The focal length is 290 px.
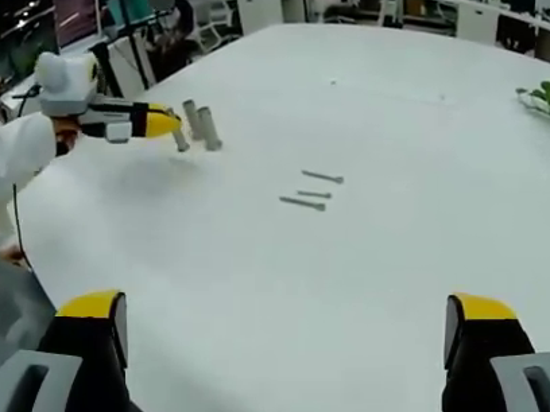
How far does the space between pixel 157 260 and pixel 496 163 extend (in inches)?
17.52

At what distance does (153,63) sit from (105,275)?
2425 mm

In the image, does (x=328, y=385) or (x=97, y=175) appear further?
(x=97, y=175)

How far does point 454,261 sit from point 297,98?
0.387 m

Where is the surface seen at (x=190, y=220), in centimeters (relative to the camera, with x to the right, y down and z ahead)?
(-9.7, 1.8, 32.0)

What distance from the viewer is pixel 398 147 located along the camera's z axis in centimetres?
35.7

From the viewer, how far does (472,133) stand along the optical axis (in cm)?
35.3

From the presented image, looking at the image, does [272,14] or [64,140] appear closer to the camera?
[64,140]

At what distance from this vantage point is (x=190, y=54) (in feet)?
7.391

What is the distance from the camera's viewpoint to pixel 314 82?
21.13 inches

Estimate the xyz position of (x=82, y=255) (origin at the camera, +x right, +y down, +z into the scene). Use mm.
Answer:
(-241, 70, 299)

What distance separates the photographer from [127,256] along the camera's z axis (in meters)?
0.291

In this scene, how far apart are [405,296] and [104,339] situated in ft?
0.731

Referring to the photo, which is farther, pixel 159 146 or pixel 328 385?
pixel 159 146

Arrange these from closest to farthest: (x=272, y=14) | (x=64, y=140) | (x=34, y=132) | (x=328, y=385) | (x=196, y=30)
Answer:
1. (x=328, y=385)
2. (x=34, y=132)
3. (x=64, y=140)
4. (x=196, y=30)
5. (x=272, y=14)

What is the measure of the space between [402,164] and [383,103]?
0.171 meters

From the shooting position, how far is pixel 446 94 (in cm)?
44.3

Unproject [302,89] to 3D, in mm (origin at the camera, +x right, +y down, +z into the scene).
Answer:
(54, -225, 518)

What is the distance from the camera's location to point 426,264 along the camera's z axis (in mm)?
235

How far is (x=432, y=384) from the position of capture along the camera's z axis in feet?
0.529

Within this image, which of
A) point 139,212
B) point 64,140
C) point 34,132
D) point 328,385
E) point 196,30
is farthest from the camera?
point 196,30

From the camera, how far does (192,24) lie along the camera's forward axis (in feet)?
6.775

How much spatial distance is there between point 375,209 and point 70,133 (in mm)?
364
